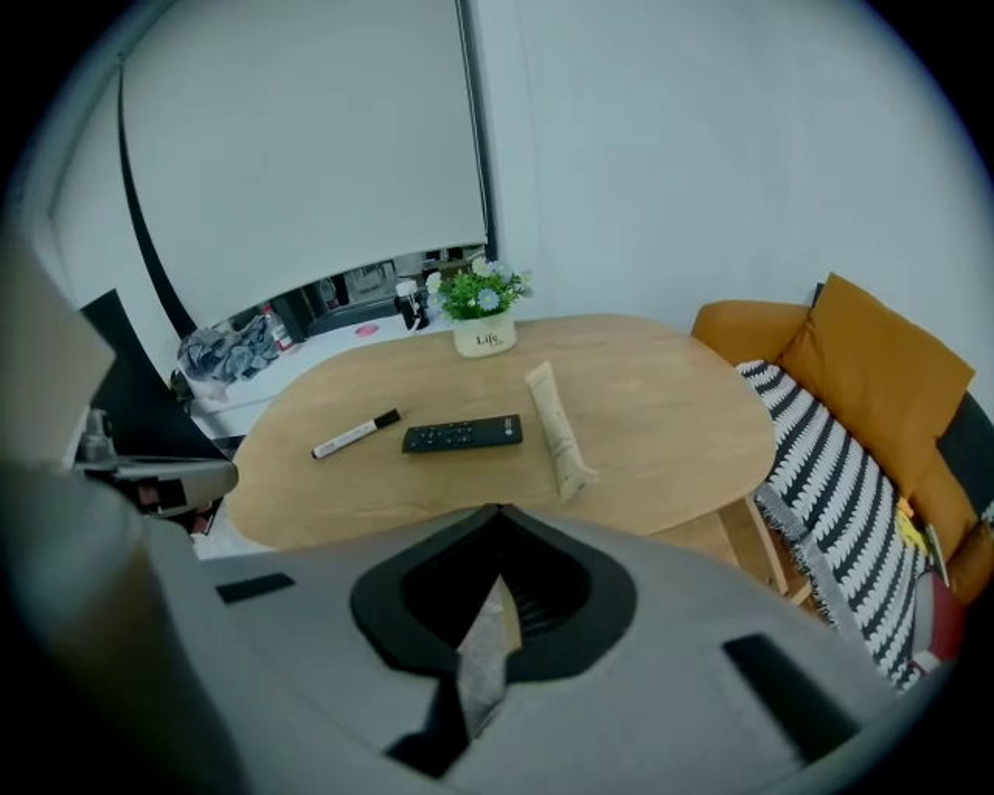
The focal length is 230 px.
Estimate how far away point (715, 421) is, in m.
0.27
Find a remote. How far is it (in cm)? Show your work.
Pixel: (460, 437)
Edges: (403, 442), (520, 429)
Apparent size = sqrt((520 - 403)^2 + (442 - 429)^2) = 118 px
True size ≈ 15.0 cm
Depth = focal length * true size / apparent size = 230 * 15.0 / 118 = 29.2 cm
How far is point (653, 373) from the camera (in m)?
0.36
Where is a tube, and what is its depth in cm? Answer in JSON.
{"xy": [556, 430], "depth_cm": 28.5}
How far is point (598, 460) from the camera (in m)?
0.25
